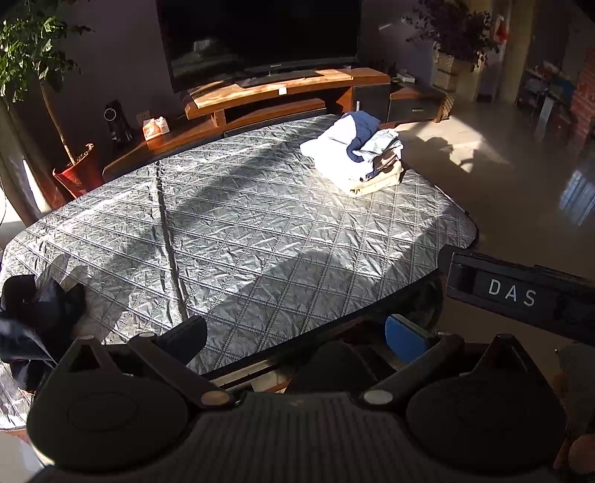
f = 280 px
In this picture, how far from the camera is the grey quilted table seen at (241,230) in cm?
54.7 centimeters.
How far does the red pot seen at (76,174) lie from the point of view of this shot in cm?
93.3 centimeters.
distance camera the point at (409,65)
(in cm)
172.8 centimeters.
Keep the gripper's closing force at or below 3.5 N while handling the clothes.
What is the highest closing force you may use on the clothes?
3.5 N
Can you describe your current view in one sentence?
A gripper is in front of a silver quilted surface with piles of clothing on it, in a sunlit room with a TV and potted plants.
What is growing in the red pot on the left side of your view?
A green leafy plant
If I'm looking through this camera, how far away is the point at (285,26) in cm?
105.0 centimeters.
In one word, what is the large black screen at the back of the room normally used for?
Watching
